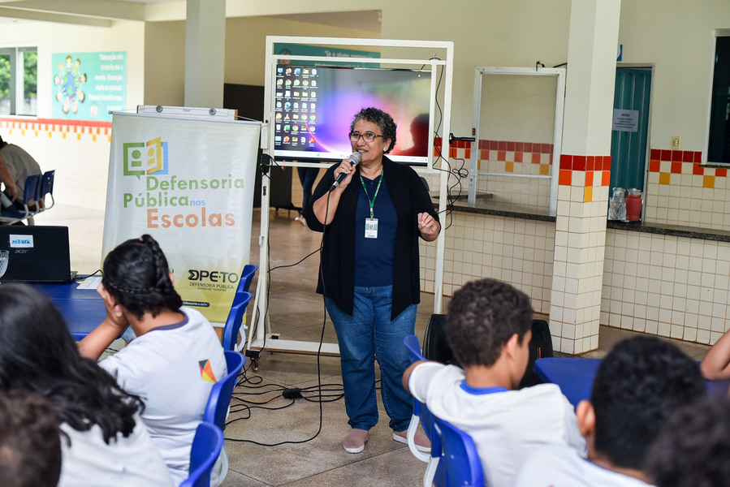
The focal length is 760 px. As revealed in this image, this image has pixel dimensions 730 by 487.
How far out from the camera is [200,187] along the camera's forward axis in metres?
4.15

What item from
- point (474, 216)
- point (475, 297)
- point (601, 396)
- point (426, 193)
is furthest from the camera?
point (474, 216)

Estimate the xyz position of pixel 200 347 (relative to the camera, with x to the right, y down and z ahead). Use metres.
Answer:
(-0.44, 0.28, 2.02)

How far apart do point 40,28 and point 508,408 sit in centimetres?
1241

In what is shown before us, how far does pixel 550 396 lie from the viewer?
1683 millimetres

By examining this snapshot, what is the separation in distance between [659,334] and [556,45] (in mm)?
2718

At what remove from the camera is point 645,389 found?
1250 millimetres

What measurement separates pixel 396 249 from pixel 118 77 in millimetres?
8624

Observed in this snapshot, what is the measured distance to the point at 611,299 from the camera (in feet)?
19.0

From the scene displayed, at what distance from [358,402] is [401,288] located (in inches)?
23.0

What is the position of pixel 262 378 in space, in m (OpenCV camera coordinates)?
(-0.59, 0.78, 4.37)

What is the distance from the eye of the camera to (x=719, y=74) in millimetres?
6293

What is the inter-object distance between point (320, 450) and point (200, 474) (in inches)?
77.1

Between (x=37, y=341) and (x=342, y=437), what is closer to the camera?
(x=37, y=341)

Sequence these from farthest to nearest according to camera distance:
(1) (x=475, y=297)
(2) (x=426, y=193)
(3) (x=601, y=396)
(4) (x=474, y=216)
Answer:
(4) (x=474, y=216) > (2) (x=426, y=193) > (1) (x=475, y=297) > (3) (x=601, y=396)

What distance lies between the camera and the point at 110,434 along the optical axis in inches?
54.7

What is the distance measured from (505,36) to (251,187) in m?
3.75

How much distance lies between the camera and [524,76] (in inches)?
276

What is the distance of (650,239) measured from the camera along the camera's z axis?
553 cm

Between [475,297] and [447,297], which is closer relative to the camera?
[475,297]

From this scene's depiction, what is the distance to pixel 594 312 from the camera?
5219mm

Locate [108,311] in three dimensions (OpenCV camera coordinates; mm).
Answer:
(-718, 190, 2127)

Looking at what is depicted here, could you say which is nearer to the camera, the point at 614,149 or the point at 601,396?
the point at 601,396
